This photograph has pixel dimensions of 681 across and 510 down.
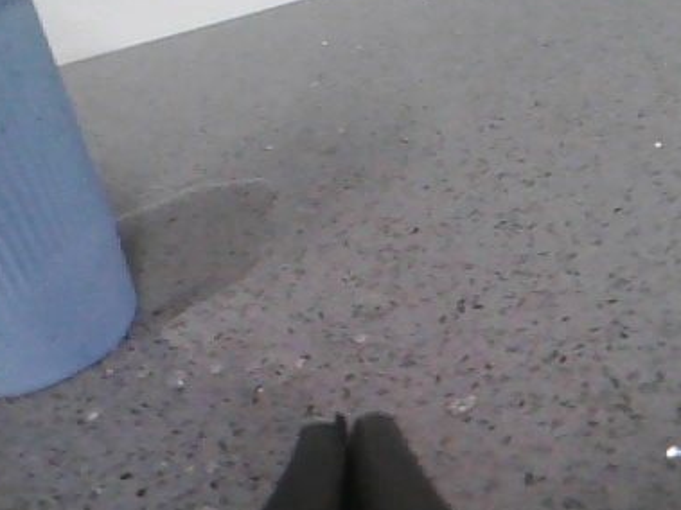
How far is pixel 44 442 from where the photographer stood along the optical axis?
23.5cm

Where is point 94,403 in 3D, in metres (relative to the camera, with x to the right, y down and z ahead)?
(-0.067, 0.040, 0.244)

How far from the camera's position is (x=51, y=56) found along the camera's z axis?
212mm

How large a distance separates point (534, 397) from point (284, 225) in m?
0.125

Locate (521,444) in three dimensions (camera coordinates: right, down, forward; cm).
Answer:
(4.0, 4.2, 19.5)

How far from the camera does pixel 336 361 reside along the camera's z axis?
0.234 metres

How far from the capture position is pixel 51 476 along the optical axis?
22.4 cm

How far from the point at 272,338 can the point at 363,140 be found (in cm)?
12.0

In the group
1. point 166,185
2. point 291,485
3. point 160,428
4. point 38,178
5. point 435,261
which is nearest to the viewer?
point 291,485

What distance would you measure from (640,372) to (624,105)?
143mm

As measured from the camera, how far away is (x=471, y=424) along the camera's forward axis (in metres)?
0.203

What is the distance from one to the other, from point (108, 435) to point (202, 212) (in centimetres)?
11.5

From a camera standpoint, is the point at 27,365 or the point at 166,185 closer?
the point at 27,365

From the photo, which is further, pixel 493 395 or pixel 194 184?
pixel 194 184

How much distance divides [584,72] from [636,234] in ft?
0.391

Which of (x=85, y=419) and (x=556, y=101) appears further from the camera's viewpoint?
(x=556, y=101)

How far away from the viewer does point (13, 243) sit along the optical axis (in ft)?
0.685

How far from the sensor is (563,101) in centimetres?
33.0

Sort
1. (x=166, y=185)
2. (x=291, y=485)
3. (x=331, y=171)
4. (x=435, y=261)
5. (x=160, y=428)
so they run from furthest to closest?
(x=166, y=185) > (x=331, y=171) > (x=435, y=261) > (x=160, y=428) > (x=291, y=485)

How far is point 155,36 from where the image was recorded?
0.549 m

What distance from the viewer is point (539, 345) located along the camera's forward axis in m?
0.220

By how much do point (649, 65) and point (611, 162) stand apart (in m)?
0.076

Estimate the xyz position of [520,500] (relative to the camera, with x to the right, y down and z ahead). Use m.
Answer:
(0.037, 0.050, 0.183)
